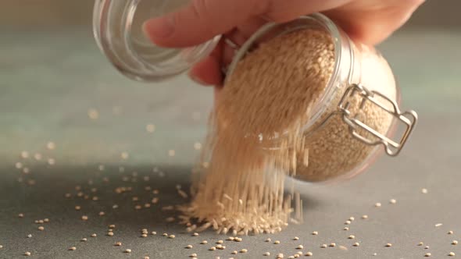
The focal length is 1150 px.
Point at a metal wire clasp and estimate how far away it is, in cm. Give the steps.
Location: (359, 124)
Opposite edges: (342, 96), (407, 139)
Apparent span = √((407 - 342)² + (139 - 96)²) = 78 px
Physical span ≈ 3.2 cm
Distance = focal length · physical span / apparent span = 1150 · 3.2 / 78 = 47.2 cm
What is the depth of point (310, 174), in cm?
50.0
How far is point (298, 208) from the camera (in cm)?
51.3
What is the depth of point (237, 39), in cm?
55.4
